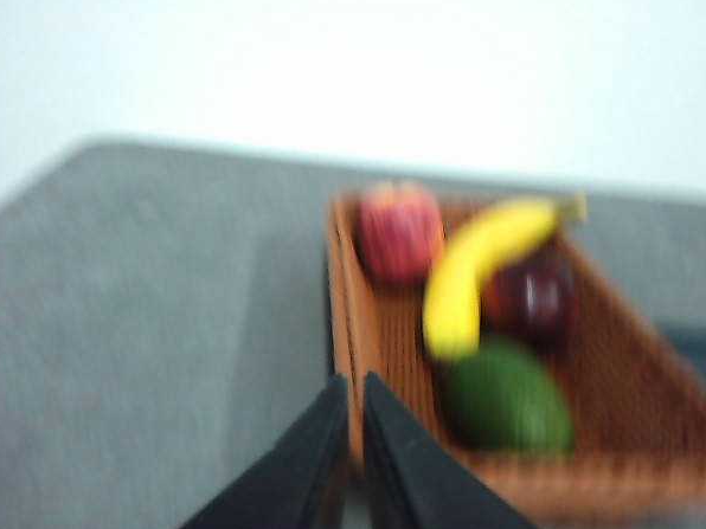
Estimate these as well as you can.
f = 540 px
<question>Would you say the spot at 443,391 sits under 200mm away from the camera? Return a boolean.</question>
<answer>false</answer>
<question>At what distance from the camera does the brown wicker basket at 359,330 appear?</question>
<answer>312mm</answer>
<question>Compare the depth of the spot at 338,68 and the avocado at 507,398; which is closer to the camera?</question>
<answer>the avocado at 507,398</answer>
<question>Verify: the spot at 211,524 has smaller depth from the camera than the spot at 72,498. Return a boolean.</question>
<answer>true</answer>
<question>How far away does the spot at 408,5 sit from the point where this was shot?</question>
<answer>635mm</answer>
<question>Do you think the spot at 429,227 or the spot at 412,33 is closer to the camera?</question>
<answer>the spot at 429,227</answer>
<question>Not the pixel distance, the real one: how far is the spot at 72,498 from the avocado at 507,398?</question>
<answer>222mm</answer>
